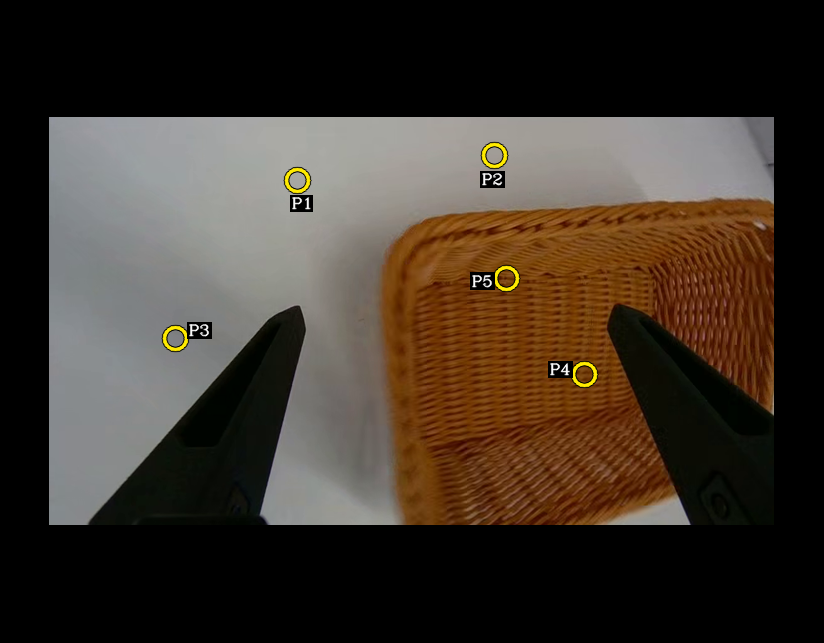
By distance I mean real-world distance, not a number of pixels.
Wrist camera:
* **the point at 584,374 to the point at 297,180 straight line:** 0.250 m
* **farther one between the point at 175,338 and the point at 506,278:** the point at 506,278
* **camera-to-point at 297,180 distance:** 0.247 m
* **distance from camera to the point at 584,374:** 0.314 m
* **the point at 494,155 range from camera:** 0.285 m
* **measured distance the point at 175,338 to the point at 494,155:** 0.236 m
